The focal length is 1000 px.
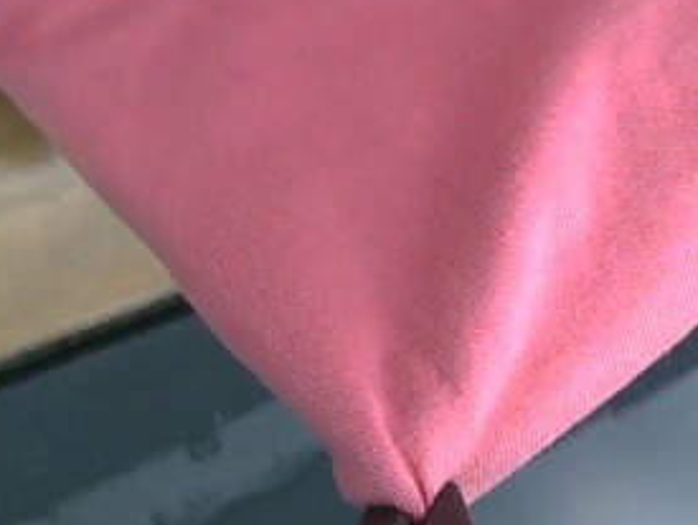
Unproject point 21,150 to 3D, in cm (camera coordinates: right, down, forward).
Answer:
(-7.5, -2.5, 24.4)

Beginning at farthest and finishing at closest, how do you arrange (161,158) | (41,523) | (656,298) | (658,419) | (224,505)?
(658,419) → (224,505) → (41,523) → (161,158) → (656,298)

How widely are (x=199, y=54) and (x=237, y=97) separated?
0.051 feet

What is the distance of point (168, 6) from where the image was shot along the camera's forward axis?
8.41 inches

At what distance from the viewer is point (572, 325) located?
6.10 inches

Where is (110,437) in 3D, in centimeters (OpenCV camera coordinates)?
(-6.6, 4.9, 28.1)

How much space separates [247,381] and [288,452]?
0.03m

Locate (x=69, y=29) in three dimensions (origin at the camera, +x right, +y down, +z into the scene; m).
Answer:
(-0.056, -0.047, 0.216)

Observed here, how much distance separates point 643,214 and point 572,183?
0.045 feet

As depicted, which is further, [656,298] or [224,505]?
[224,505]

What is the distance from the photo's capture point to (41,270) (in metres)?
0.26

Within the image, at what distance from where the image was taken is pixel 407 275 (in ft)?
0.51

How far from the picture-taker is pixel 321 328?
5.92 inches

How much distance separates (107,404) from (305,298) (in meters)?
0.14

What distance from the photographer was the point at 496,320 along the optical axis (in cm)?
14.7

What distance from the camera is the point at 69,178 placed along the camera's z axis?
25.2 centimetres

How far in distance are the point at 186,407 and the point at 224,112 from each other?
12.6 cm

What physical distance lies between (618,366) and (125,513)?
0.18 m

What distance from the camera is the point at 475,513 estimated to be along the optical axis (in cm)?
39.1

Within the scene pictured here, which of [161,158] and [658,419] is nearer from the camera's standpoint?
[161,158]

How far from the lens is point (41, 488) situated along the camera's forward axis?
0.27 m

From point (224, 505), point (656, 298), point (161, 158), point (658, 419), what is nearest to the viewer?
point (656, 298)

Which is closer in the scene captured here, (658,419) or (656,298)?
(656,298)
